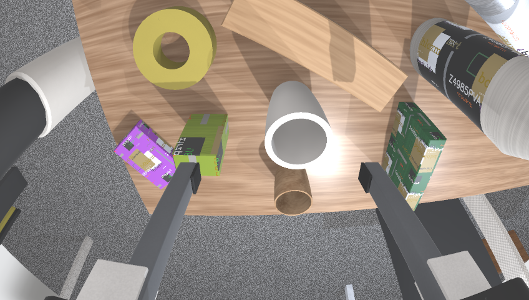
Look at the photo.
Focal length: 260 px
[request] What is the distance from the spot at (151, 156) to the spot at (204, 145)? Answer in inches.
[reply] 3.6
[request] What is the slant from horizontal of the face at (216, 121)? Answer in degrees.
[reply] 90
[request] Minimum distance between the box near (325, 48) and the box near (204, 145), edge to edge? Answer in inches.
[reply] 3.6
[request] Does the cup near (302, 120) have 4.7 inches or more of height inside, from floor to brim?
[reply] nope
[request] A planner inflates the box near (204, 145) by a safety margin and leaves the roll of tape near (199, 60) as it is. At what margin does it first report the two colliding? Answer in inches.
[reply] 1.3
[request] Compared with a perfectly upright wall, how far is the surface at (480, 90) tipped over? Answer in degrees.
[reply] 0
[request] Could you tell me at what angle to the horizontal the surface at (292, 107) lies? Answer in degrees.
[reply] 89
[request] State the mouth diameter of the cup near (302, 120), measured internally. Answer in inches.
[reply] 1.6
